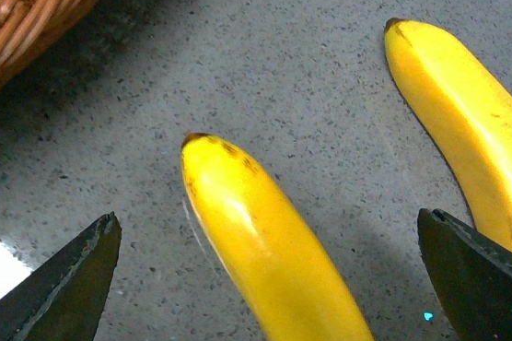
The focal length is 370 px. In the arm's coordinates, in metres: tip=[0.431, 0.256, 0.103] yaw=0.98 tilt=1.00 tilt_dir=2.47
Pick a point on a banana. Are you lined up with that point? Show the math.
Banana: pixel (275, 261)
Going straight down, the gripper lands at: (232, 252)
Gap right in the picture: about 0.015 m
Gap up in the picture: about -0.003 m
Picture right, in the arm's axes = (cos(yaw), sin(yaw)) = (cos(0.98), sin(0.98)) = (0.557, 0.830)
Picture up, in the arm's axes = (-sin(yaw), cos(yaw)) = (-0.830, 0.557)
Move = gap right * picture right + gap up * picture up = 0.015 * (0.557, 0.830) + (-0.003) * (-0.830, 0.557) = (0.011, 0.011) m
Goal = tip + move = (0.431, 0.256) + (0.011, 0.011) = (0.442, 0.267) m
Length of the move = sqrt(0.011^2 + 0.011^2) = 0.016 m
Lined up (within 0.02 m)? 0.016 < 0.02, so yes
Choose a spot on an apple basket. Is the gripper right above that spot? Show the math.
Apple basket: pixel (1, 34)
Going straight down, the gripper lands at: (232, 252)
Gap right in the picture: about -0.088 m
Gap up in the picture: about 0.065 m
Picture right, in the arm's axes = (cos(yaw), sin(yaw)) = (cos(0.98), sin(0.98)) = (0.557, 0.830)
Picture up, in the arm's axes = (-sin(yaw), cos(yaw)) = (-0.830, 0.557)
Move = gap right * picture right + gap up * picture up = -0.088 * (0.557, 0.830) + 0.065 * (-0.830, 0.557) = (-0.103, -0.037) m
Goal = tip + move = (0.431, 0.256) + (-0.103, -0.037) = (0.328, 0.219) m
Length of the move = sqrt((-0.103)^2 + (-0.037)^2) = 0.109 m
Lined up (within 0.02 m)? 0.109 >= 0.02, so no
